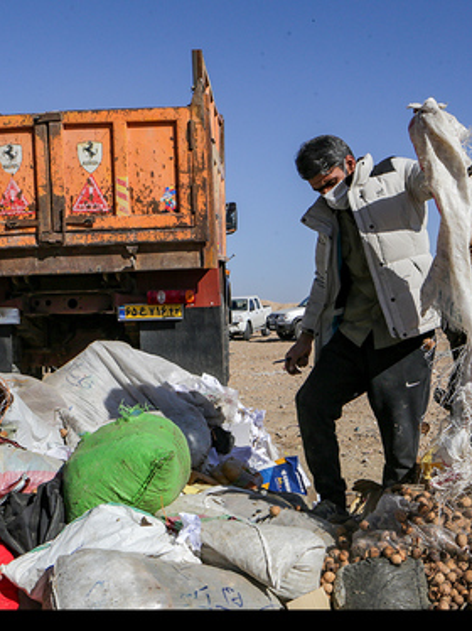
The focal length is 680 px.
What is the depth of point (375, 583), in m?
2.201
